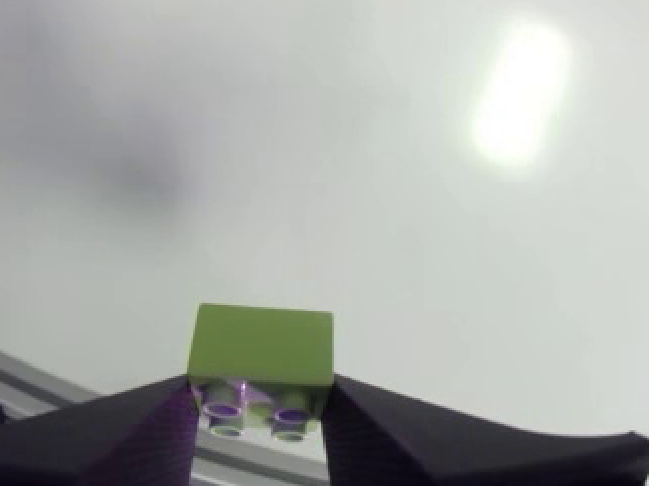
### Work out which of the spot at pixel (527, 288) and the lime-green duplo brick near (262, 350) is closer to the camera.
The lime-green duplo brick near (262, 350)

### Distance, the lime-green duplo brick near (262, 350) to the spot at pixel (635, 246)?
23.6 cm

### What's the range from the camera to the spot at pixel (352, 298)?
23.8 cm

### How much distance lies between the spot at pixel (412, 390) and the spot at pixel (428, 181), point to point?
13.2 cm

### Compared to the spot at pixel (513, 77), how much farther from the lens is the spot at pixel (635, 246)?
3.6 cm

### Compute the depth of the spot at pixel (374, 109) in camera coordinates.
19.6 cm

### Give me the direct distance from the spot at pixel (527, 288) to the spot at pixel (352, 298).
9.9 cm

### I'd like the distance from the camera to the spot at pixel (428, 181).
21.1 cm

